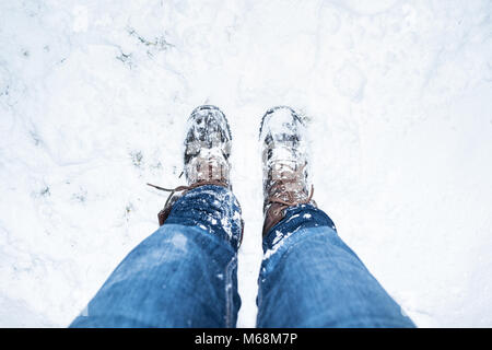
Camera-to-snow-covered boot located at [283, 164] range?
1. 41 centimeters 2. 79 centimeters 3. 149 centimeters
2
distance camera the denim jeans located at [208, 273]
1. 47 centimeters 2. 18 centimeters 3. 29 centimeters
1
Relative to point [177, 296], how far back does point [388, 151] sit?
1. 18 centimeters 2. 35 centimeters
2
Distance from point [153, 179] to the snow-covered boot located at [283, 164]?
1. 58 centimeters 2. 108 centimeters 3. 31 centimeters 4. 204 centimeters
3
